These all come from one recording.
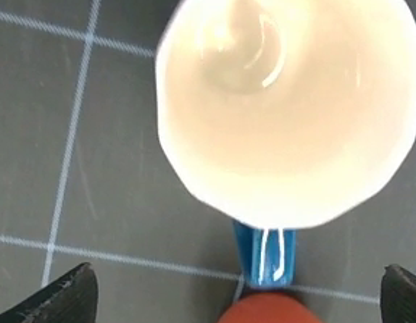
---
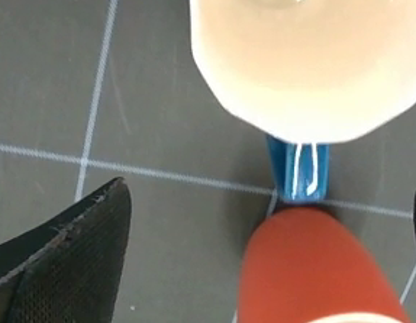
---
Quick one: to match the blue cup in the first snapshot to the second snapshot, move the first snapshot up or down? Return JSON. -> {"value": "up"}
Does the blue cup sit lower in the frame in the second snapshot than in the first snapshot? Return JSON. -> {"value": "no"}
